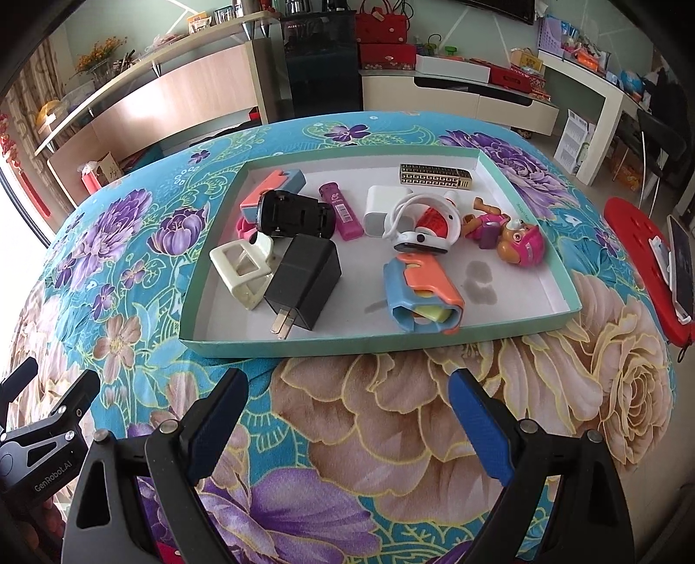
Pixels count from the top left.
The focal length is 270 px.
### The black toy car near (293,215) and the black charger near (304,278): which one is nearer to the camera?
The black charger.

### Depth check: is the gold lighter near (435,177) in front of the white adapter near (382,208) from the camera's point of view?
Nope.

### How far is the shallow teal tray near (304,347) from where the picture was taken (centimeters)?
15.6 centimeters.

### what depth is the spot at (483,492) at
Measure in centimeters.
11.4 centimeters.

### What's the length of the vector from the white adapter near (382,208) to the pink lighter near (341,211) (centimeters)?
4.4 centimeters.

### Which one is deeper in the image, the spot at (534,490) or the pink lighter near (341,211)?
The pink lighter near (341,211).

